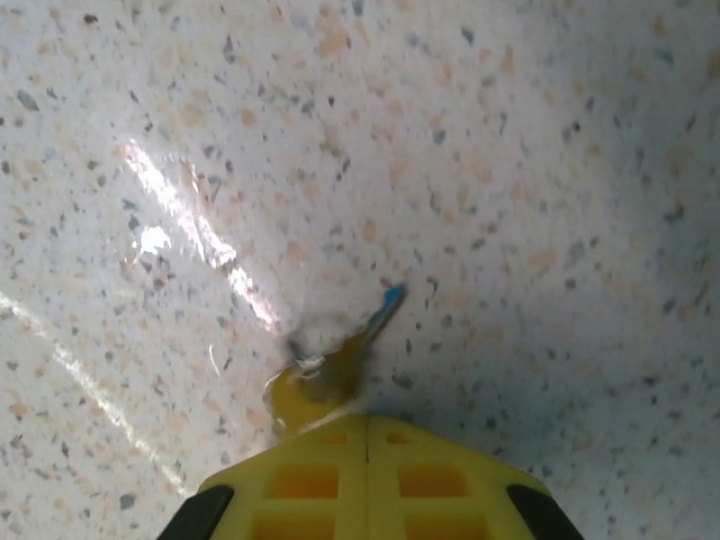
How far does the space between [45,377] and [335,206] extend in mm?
76

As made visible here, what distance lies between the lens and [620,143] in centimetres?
7.6

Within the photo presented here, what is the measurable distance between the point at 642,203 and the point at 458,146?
35mm

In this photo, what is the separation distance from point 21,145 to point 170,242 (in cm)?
3.4

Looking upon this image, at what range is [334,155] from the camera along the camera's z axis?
3.17 inches

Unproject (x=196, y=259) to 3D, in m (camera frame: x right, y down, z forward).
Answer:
(-0.033, -0.003, 0.088)

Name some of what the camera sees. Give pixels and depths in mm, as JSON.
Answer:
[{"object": "blurred key", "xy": [345, 354], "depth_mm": 90}]

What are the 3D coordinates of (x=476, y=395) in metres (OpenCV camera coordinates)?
(0.023, 0.025, 0.090)

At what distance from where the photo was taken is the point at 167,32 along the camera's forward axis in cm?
7.8

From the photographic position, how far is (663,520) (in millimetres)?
93

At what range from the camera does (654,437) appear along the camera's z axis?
89 millimetres

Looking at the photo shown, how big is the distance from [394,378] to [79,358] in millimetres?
68

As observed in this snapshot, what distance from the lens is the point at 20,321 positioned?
9.4cm

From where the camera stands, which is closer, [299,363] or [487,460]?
[487,460]

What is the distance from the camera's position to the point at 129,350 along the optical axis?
9.4cm

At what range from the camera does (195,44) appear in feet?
0.256
